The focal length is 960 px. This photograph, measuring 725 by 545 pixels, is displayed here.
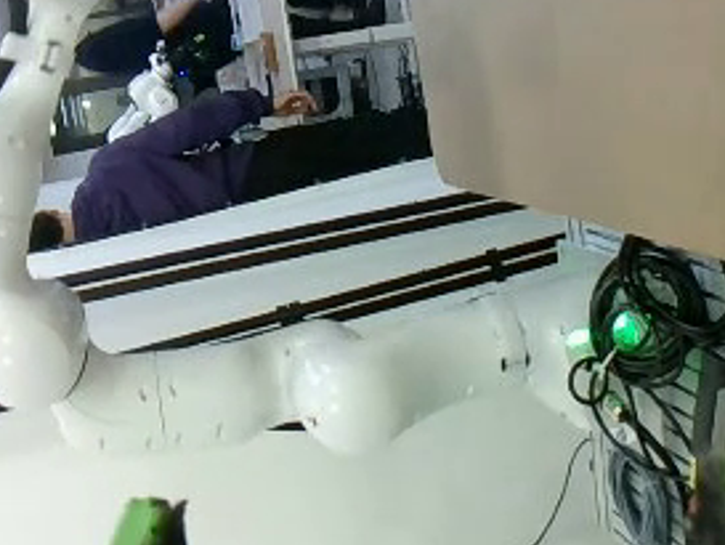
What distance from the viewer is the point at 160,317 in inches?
67.89

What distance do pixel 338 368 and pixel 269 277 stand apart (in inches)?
31.40

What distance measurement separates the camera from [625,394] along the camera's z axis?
100.4 centimetres

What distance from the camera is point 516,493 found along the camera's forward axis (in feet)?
6.801

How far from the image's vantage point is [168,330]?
173.1 centimetres

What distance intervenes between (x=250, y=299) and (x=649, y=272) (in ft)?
3.053

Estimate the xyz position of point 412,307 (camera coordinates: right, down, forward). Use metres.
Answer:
(0.095, 0.066, 1.809)

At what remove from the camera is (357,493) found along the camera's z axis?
1.986m

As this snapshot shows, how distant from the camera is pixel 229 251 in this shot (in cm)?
171.8

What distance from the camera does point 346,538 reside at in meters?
2.000

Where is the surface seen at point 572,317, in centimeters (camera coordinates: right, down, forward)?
(23.2, 5.1, 104.5)

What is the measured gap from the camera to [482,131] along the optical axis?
103.6cm

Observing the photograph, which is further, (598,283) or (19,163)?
(598,283)

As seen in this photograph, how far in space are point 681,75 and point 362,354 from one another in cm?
46.5

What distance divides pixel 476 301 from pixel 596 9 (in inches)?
16.90

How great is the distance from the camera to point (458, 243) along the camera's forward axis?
1.800m

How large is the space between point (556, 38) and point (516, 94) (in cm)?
11.7

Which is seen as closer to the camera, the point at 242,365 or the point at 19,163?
the point at 19,163

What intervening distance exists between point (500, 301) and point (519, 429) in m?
1.041

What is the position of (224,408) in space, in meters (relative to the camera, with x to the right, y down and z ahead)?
(-0.148, 0.144, 1.006)
